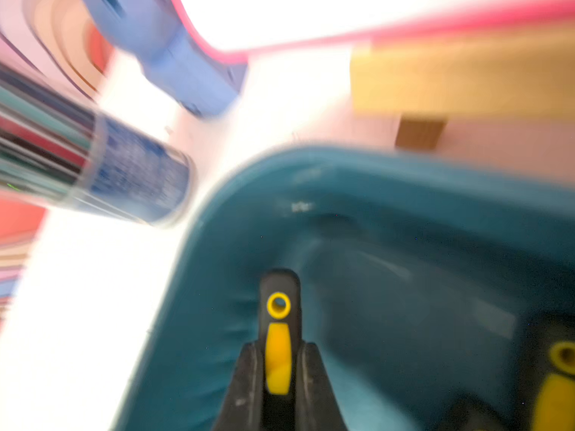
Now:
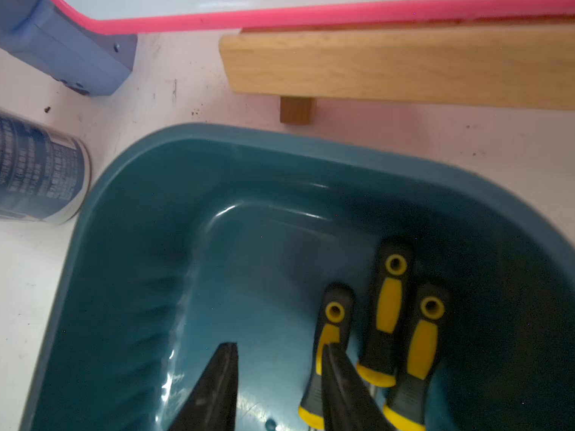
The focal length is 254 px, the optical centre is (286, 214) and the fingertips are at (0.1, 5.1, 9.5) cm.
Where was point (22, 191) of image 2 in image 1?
[138, 197]
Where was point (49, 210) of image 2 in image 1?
[155, 215]
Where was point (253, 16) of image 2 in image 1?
[389, 33]
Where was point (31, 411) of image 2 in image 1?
[127, 414]
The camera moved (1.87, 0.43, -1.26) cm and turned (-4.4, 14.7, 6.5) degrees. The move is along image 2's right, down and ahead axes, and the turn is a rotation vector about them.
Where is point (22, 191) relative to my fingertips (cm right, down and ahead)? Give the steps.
Same point in image 1: (138, 197)
Lens distortion: small
Corrected for the turn = (138, 197) rotated by (4.4, -14.7, -6.5) degrees = (29, 196)
Parallax in x = 29 - 22 = 7 px, too small to triangulate
Depth ≈ 15.4 cm
Right of the camera = (x - centre x) × depth / focal length = (22 - 286) × 15.4 / 254 = -16.0 cm
Down from the camera = (y - centre y) × depth / focal length = (191 - 214) × 15.4 / 254 = -1.4 cm
Offset = (right, down, depth) - fingertips = (-16.0, -1.4, 15.4) - (0.1, 5.1, 9.5) = (-16.1, -6.5, 5.9) cm
Would the fingertips close on that exact spot? no
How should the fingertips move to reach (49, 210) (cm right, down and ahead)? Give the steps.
Same point in image 1: (155, 215)
Lens distortion: small, but non-square pixels can throw off triangulation
Depth ≈ 17.2 cm
Right of the camera = (x - centre x) × depth / focal length = (49 - 286) × 17.2 / 254 = -16.0 cm
Down from the camera = (y - centre y) × depth / focal length = (210 - 214) × 17.2 / 254 = -0.3 cm
Offset = (right, down, depth) - fingertips = (-16.0, -0.3, 17.2) - (0.1, 5.1, 9.5) = (-16.1, -5.4, 7.7) cm
Would the fingertips close on that exact spot? no
